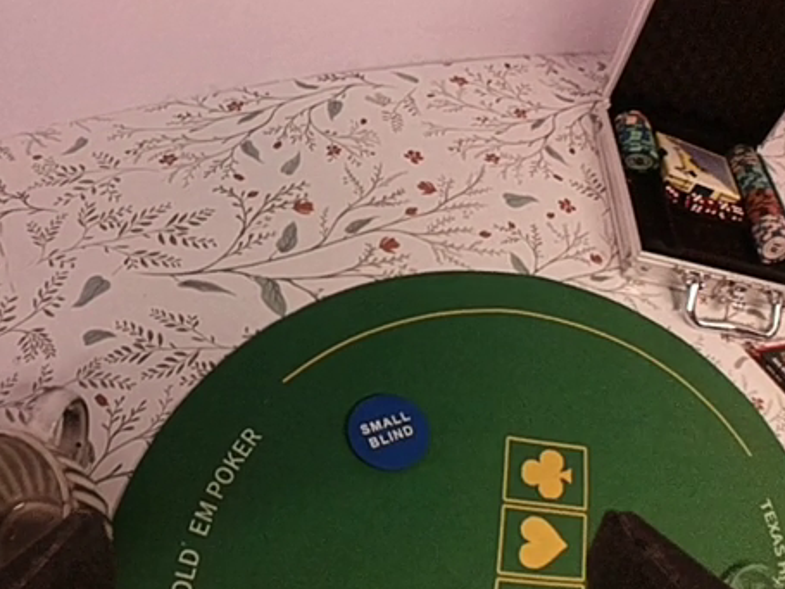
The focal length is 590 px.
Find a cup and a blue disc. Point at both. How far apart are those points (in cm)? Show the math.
Cup: pixel (0, 487), depth ≈ 25.9 cm
Blue disc: pixel (387, 425), depth ≈ 34.2 cm
Difference in the image plane ≈ 20.9 cm
Depth difference = 34.2 - 25.9 = 8.3 cm
Distance = √(difference in the image plane² + depth difference²) = √(20.9² + 8.3²) = 22.5 cm
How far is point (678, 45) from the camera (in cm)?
48.5
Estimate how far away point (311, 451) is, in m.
0.330
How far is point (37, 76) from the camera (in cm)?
45.5
